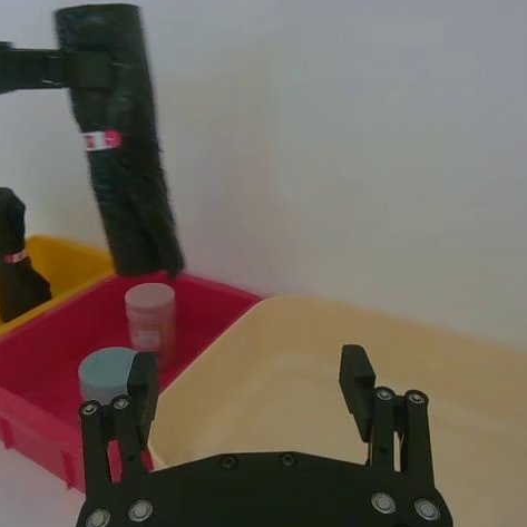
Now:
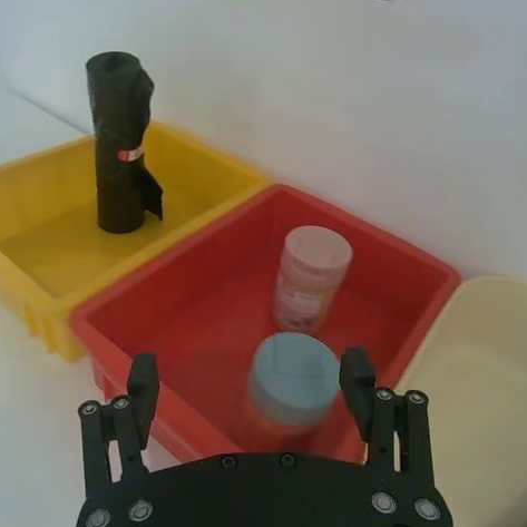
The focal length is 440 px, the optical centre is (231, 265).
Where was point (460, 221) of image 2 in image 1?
[259, 263]
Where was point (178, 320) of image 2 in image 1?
[57, 374]
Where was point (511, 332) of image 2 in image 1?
[313, 337]
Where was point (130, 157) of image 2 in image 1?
[15, 259]
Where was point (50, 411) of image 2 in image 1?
out of view
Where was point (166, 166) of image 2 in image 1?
[58, 268]
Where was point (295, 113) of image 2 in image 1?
hidden
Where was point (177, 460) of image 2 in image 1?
[44, 468]
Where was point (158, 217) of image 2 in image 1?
hidden
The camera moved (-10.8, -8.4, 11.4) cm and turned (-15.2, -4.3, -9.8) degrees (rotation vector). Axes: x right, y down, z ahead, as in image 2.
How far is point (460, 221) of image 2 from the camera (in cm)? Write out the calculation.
In image 1: (259, 263)
Lens distortion: small
Corrected for the turn = (259, 263) rotated by (15.2, 4.3, 9.8) degrees = (304, 151)
Parallax in x = 304 - 460 = -156 px
Pixels from centre = 304 - 231 = 73 px
Depth = (focal length * move right - pixels from centre * move ahead) / parallax = (440 * (-10.8) - 73 * 11.4) / (-156) = (-4752 - 832.2) / (-156) = -5584.2 / (-156) = 35.8 cm
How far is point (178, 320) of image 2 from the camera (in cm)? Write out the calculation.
In image 1: (57, 374)
Lens distortion: small
Corrected for the turn = (57, 374) rotated by (15.2, 4.3, 9.8) degrees = (92, 228)
Parallax in y = 228 - 320 = -92 px
Pixels from centre = 228 - 265 = -37 px
Depth = (focal length * move down - pixels from centre * move ahead) / parallax = (440 * (-8.4) - (-37) * 11.4) / (-92) = (-3696 - (-421.8)) / (-92) = -3274.2 / (-92) = 35.6 cm
